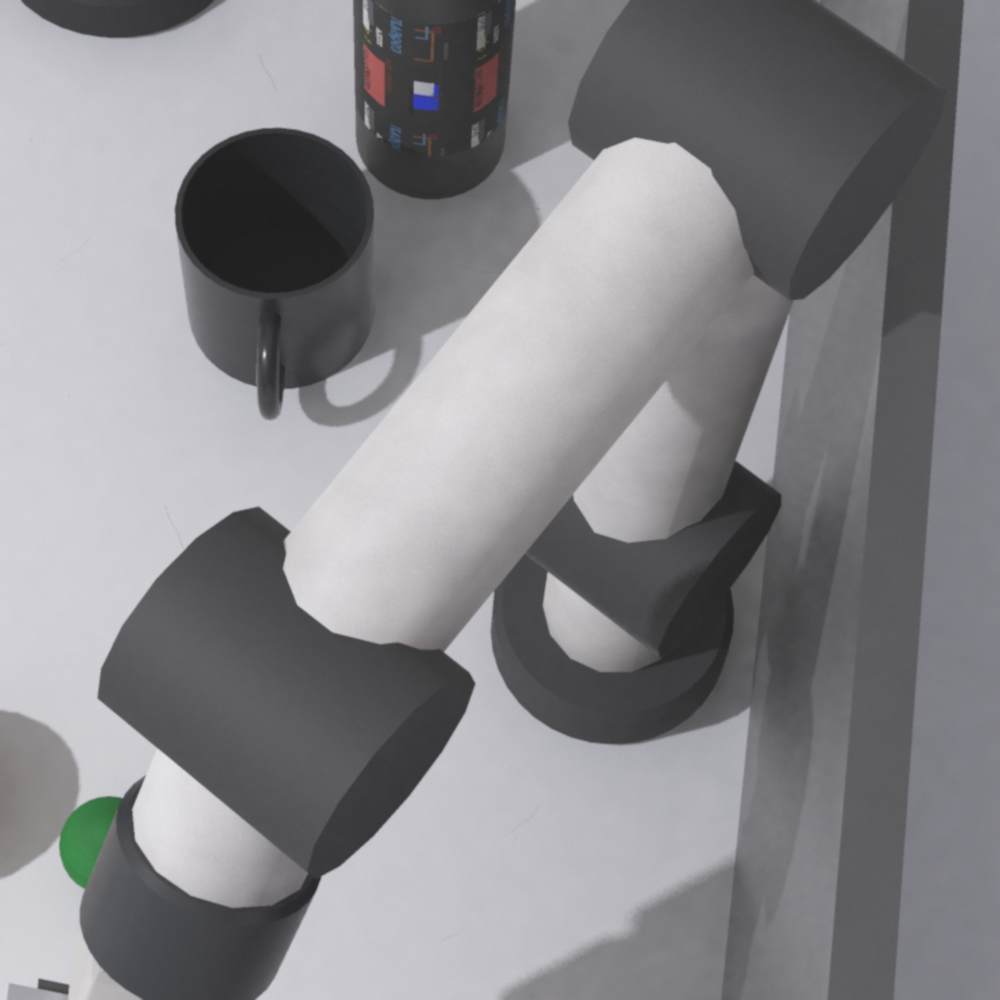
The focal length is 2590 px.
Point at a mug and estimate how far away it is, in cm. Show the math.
Position in the image: (277, 242)
Edge pixels: (262, 128), (299, 387)
Span in pixels = sqrt((299 - 262)**2 + (387 - 128)**2) = 262 px
True span ~ 12.6 cm
Depth = focal length * true span / span in pixels = 2590 * 12.6 / 262 = 124.6 cm
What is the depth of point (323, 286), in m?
1.175
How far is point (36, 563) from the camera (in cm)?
121.0
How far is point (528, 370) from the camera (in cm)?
81.7
